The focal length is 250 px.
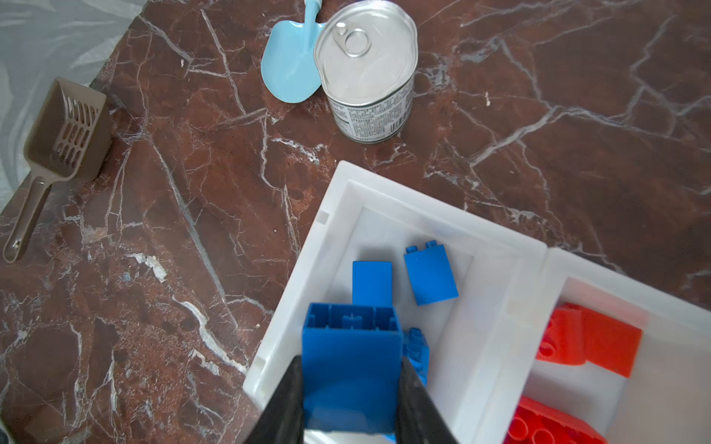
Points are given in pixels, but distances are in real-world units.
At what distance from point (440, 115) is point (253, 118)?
0.183 meters

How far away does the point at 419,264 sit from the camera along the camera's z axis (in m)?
0.197

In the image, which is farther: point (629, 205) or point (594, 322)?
point (629, 205)

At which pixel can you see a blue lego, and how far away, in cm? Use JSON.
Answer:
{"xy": [350, 365], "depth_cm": 8.0}

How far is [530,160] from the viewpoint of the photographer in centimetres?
20.7

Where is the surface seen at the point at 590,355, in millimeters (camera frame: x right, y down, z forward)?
(165, 83, 169)

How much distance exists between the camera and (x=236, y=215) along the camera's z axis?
0.251 m

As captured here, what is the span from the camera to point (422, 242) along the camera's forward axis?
0.693 feet

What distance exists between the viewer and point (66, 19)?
12.19 inches

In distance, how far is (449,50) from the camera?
0.230 m

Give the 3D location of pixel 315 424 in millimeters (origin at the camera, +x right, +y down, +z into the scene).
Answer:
(-10, 63, 84)

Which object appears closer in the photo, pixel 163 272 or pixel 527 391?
pixel 527 391

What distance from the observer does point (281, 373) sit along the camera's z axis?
0.558ft

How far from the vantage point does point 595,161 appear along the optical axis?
0.198m

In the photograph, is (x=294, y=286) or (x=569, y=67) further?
(x=569, y=67)

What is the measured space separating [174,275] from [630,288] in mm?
339

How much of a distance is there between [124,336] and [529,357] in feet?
1.149

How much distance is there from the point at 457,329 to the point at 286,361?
0.120m
